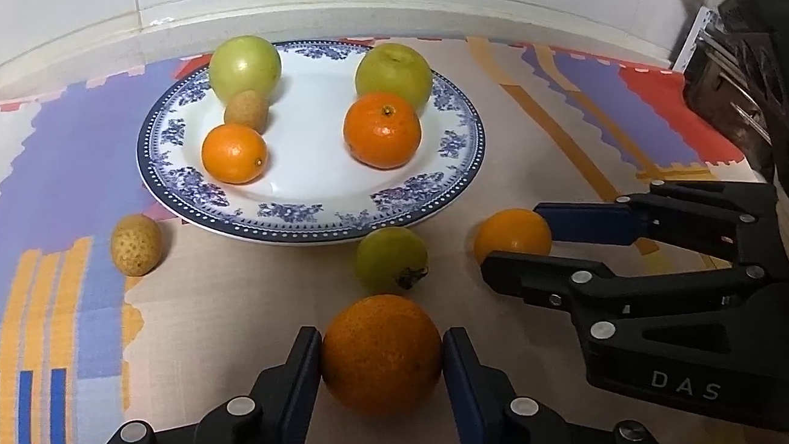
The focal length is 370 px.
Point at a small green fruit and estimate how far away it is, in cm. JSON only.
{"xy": [391, 258], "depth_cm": 14.2}
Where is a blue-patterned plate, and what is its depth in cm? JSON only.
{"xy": [450, 176], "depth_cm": 19.3}
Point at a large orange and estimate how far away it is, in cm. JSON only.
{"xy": [382, 353], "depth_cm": 10.1}
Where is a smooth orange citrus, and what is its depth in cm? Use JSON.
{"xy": [511, 235], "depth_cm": 15.2}
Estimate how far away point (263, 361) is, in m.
0.133
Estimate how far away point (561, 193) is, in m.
0.216
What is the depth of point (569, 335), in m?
0.153
